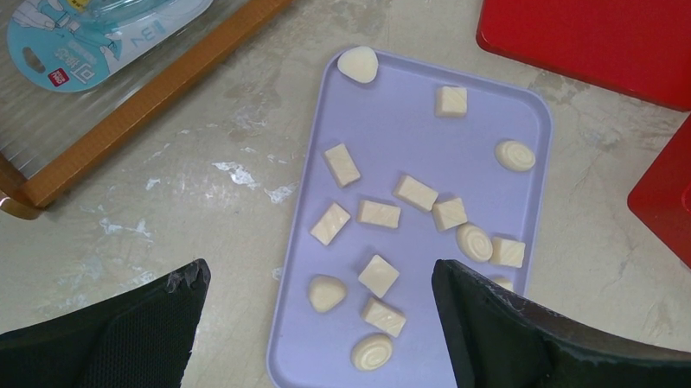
**Question:** How far must the fingertips go to be at the red box at [664, 205]?
**Answer:** about 35cm

**Question:** How far must the fingertips go to be at the lilac plastic tray at [376, 117]?
**Answer:** about 21cm

